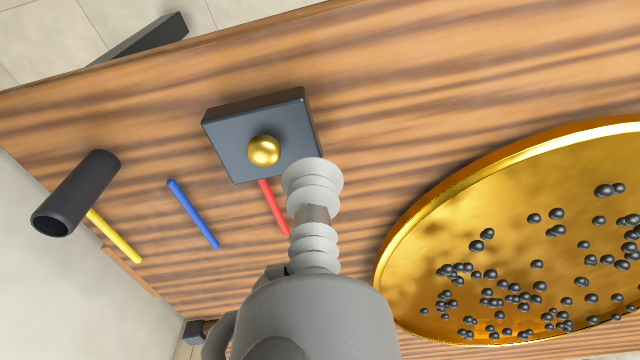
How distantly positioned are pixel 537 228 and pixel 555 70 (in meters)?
0.353

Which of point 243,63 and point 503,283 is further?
point 503,283

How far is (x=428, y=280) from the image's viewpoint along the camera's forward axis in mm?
784

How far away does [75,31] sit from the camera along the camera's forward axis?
1.071m

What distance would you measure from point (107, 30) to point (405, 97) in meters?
1.106

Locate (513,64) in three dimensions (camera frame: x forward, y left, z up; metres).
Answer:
(0.458, -0.282, 0.169)

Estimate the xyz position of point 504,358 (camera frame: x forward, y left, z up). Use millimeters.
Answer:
(1162, -683, -661)

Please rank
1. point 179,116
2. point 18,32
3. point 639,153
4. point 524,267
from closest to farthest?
1. point 179,116
2. point 639,153
3. point 524,267
4. point 18,32

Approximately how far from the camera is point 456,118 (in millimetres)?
512

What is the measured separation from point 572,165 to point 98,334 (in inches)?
82.20

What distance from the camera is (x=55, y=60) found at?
1.129 m

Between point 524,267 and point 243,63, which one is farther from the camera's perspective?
point 524,267

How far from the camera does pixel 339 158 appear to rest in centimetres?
55.7

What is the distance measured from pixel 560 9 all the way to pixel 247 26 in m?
0.418

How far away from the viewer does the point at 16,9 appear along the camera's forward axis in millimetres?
1023

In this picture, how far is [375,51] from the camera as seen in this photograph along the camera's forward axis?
44.0 cm

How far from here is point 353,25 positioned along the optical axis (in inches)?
16.46

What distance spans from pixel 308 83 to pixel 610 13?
414mm

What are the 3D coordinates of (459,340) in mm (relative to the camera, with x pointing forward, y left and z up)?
(985, -438, -503)

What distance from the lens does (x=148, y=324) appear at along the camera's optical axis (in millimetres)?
1974

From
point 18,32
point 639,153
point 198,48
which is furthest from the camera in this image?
point 18,32

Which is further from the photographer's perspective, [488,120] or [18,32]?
[18,32]
